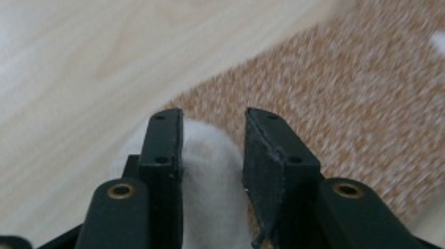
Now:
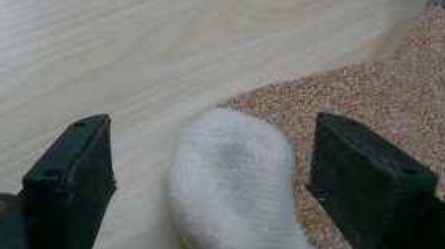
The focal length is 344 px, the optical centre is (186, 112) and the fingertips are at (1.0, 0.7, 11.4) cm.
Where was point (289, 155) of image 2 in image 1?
[230, 151]
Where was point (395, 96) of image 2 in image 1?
[357, 56]
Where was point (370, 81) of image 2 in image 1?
[325, 45]
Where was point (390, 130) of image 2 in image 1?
[356, 99]
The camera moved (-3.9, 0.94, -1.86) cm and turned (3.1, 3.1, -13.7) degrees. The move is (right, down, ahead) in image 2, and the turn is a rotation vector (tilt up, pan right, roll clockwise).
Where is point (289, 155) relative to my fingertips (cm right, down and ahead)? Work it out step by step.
In image 1: (230, 151)
Lens distortion: small
With the camera's turn undone = (230, 151) rotated by (-3.1, -3.1, 13.7) degrees = (199, 177)
Parallax in x = 199 - 289 = -90 px
Pixels from centre = 199 - 186 = 13 px
Depth = (focal length * move right - pixels from centre * move ahead) / parallax = (344 * (-3.9) - 13 * (-1.86)) / (-90) = (-1341.6 - (-24.18)) / (-90) = -1317.42 / (-90) = 14.6 cm
Right of the camera = (x - centre x) * depth / focal length = (289 - 186) * 14.6 / 344 = 4.4 cm
Down from the camera = (y - centre y) * depth / focal length = (155 - 112) * 14.6 / 344 = 1.8 cm
Offset = (right, down, depth) - fingertips = (4.4, 1.8, 14.6) - (1.0, 0.7, 11.4) = (3.4, 1.1, 3.2) cm
Between the fingers? no
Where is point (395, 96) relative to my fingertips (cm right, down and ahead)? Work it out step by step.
In image 1: (357, 56)
Lens distortion: small
With the camera's turn undone = (357, 56) rotated by (-3.1, -3.1, 13.7) degrees = (340, 115)
Parallax in x = 340 - 395 = -55 px
Pixels from centre = 340 - 186 = 154 px
Depth = (focal length * move right - pixels from centre * move ahead) / parallax = (344 * (-3.9) - 154 * (-1.86)) / (-55) = (-1341.6 - (-286.44)) / (-55) = -1055.16 / (-55) = 19.2 cm
Right of the camera = (x - centre x) * depth / focal length = (395 - 186) * 19.2 / 344 = 11.7 cm
Down from the camera = (y - centre y) * depth / focal length = (96 - 112) * 19.2 / 344 = -0.9 cm
Offset = (right, down, depth) - fingertips = (11.7, -0.9, 19.2) - (1.0, 0.7, 11.4) = (10.7, -1.6, 7.8) cm
Between the fingers? no
